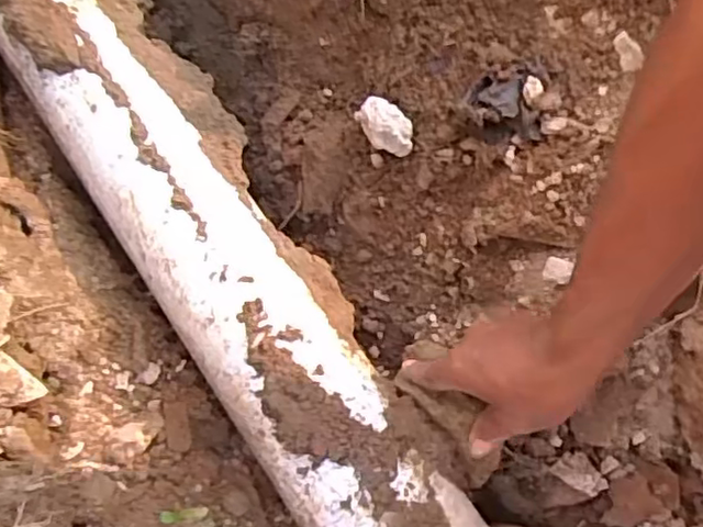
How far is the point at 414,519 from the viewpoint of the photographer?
46.8 centimetres

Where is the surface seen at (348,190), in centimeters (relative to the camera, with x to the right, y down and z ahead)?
(-0.3, -6.7, 63.4)

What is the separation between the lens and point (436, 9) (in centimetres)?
57.8

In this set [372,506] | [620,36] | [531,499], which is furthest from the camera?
[531,499]

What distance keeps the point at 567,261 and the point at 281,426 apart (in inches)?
9.98

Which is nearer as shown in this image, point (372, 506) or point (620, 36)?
point (372, 506)

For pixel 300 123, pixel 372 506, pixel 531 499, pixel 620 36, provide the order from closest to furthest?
pixel 372 506 < pixel 620 36 < pixel 531 499 < pixel 300 123

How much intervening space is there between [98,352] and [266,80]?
30.0 centimetres

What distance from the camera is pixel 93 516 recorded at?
518 mm

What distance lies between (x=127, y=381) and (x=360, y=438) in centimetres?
21.5

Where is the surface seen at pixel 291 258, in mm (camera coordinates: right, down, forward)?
(-48, -4, 557)

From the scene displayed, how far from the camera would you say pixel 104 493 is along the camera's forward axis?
0.53 m

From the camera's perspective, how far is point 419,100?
1.962ft

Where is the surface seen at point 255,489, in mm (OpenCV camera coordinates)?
(-82, 192, 591)

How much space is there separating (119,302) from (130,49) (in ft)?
0.72

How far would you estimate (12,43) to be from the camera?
1.970 feet

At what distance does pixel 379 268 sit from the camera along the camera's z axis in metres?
0.64

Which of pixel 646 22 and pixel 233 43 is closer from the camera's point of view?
pixel 646 22

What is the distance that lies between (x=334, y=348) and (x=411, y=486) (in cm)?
11.4

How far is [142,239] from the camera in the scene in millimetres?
548

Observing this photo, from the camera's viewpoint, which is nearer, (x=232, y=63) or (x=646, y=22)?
(x=646, y=22)

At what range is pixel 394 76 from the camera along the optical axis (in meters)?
0.60

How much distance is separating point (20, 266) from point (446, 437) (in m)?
0.36
